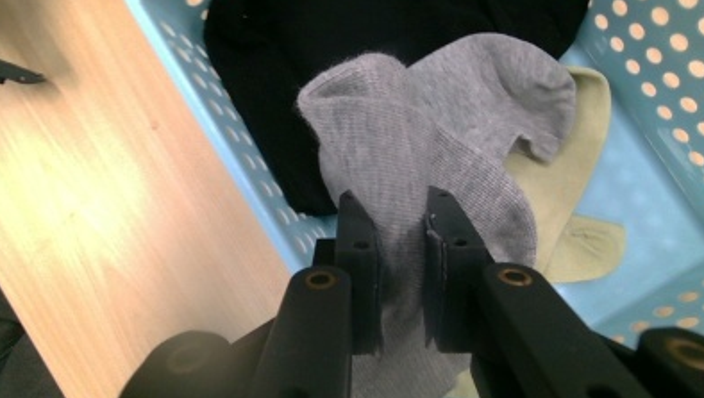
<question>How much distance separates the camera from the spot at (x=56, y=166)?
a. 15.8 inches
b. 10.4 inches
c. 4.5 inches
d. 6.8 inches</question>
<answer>b</answer>
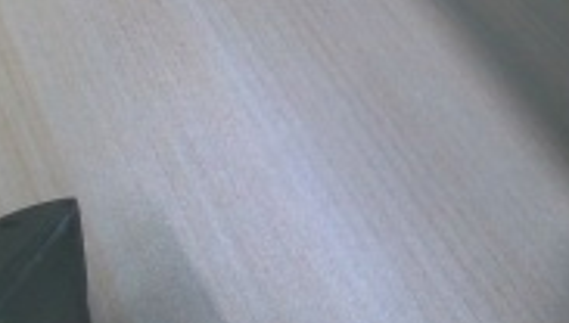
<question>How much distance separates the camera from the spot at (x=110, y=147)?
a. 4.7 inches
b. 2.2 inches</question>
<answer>a</answer>
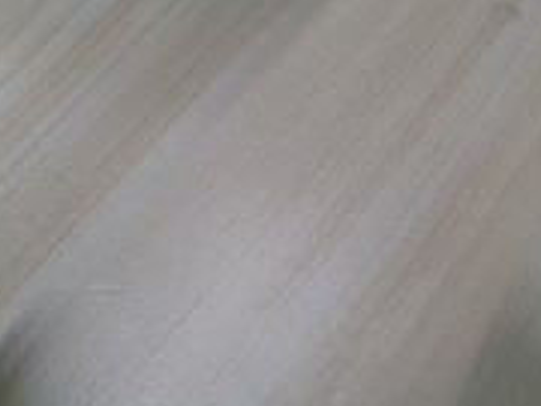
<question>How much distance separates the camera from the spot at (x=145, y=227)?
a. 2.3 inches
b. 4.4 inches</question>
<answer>b</answer>
